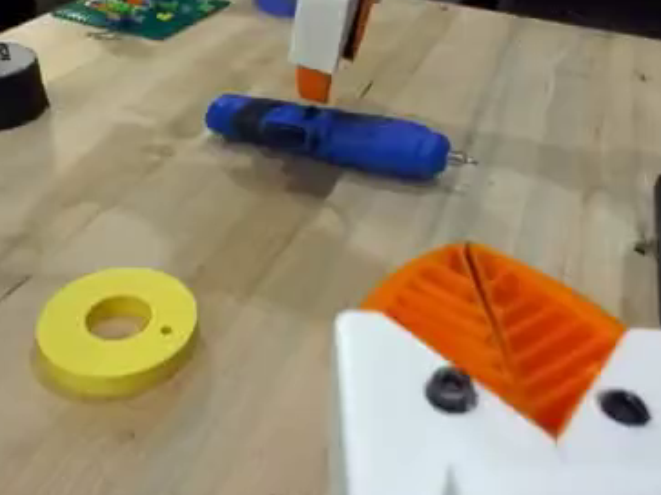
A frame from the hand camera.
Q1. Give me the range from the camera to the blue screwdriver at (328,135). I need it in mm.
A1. 530mm

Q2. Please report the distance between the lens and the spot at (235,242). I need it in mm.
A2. 462mm

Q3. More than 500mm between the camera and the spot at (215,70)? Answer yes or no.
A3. yes

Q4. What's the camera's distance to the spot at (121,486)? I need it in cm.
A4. 30.7cm

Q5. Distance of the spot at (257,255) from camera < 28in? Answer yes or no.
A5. yes

